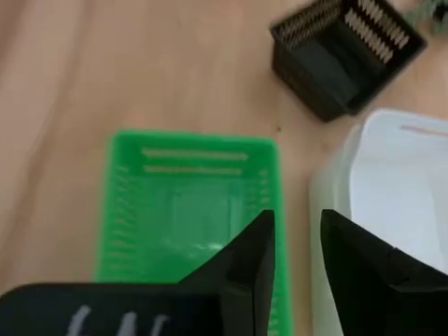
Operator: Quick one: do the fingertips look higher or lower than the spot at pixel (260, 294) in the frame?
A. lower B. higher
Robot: B
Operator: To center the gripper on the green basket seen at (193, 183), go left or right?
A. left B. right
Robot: A
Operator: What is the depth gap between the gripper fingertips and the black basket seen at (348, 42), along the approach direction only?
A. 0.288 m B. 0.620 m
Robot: A
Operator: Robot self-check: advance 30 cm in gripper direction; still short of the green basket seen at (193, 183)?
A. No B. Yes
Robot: A
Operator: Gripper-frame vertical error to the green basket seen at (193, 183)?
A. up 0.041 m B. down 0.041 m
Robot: B
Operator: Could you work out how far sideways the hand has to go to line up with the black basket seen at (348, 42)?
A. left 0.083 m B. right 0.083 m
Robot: B
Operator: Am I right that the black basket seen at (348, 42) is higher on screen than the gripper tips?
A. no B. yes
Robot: B
